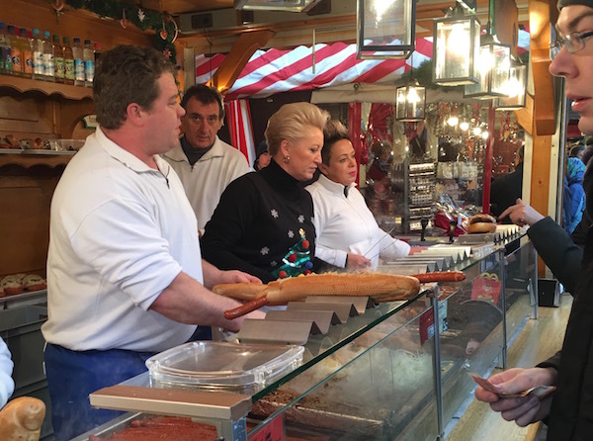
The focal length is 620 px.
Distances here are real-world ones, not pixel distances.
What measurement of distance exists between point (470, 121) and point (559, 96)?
1929 millimetres

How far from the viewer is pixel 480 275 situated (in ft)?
10.4

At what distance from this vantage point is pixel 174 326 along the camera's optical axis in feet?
6.78

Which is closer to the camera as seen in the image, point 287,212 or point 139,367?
point 139,367

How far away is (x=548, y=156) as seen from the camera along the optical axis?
714 cm

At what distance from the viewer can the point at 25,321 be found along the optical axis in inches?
171

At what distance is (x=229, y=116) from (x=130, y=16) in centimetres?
441

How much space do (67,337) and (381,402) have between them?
3.38ft

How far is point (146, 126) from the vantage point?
2092mm

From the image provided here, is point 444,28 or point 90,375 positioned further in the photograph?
point 444,28

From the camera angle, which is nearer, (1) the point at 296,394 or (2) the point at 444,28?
(1) the point at 296,394

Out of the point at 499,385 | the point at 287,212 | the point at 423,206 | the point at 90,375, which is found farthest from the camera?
the point at 423,206

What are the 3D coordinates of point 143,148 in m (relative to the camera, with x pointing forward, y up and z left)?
(2.10, 0.24, 0.52)

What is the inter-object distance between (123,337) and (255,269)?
98 centimetres

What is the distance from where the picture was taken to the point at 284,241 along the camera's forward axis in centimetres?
301

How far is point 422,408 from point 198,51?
5876 millimetres

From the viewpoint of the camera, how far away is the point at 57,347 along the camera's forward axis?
2055 millimetres

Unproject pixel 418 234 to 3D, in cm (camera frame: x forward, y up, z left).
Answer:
(762, -18, -151)

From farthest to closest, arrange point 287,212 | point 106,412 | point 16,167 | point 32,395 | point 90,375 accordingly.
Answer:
1. point 16,167
2. point 32,395
3. point 287,212
4. point 90,375
5. point 106,412

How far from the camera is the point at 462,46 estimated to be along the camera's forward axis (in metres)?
3.26

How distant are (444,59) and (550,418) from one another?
238 cm

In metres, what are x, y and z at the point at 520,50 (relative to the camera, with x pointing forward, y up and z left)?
(7.26, 1.99, -2.63)

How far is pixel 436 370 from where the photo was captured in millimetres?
2367
